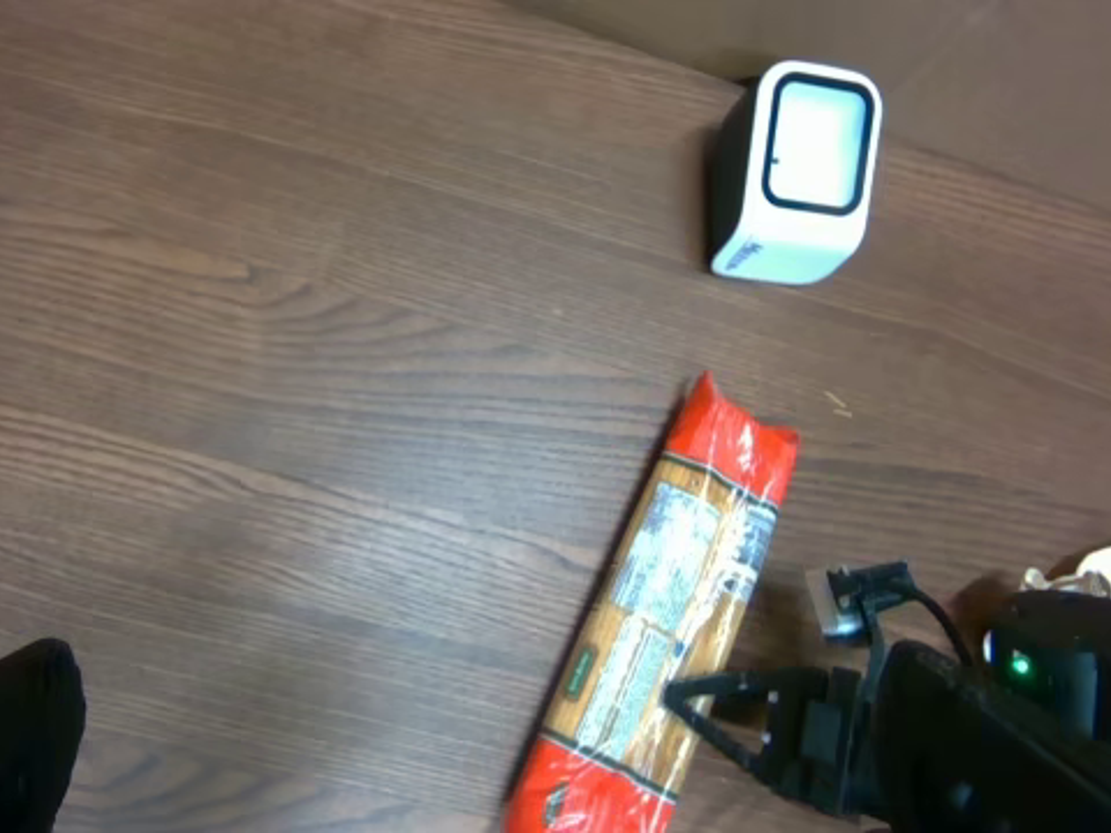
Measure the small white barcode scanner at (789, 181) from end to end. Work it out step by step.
Real size: about 13.8 cm
Edges: (776, 281), (806, 63)
Size in the image = sqrt((806 - 776)^2 + (281 - 63)^2) = 220 px
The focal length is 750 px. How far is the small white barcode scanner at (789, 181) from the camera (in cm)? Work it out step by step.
Distance = focal length * real size / size in the image = 750 * 13.8 / 220 = 47.0 cm
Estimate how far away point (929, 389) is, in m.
0.55
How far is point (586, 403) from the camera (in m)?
0.49
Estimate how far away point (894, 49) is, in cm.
51.9
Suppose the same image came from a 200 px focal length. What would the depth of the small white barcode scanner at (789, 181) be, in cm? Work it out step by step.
Distance = focal length * real size / size in the image = 200 * 13.8 / 220 = 12.5 cm
